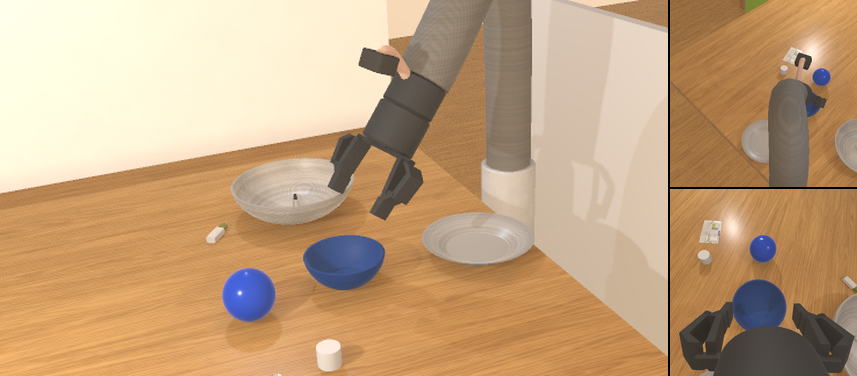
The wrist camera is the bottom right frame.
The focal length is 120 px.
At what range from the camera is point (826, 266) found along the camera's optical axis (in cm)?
34.9

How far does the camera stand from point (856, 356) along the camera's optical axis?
0.869 feet

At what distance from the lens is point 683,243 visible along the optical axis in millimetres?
317

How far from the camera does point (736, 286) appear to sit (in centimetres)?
29.1

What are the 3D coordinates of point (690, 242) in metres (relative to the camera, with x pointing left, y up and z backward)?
(0.200, 0.108, -0.321)

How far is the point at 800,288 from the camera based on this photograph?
312 millimetres

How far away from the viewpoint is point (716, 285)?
0.934 ft

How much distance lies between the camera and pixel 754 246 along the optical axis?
275mm

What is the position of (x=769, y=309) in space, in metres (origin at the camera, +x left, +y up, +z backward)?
(-0.014, -0.062, -0.277)

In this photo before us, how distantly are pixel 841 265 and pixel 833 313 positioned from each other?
14.8 cm

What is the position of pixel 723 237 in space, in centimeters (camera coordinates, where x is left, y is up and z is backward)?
(11.7, 12.8, -34.1)

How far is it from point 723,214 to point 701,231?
94 mm

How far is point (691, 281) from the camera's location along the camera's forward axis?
0.921ft

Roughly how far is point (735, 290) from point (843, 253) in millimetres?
336

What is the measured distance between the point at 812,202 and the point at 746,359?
1.804 feet

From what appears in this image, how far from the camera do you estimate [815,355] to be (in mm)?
70
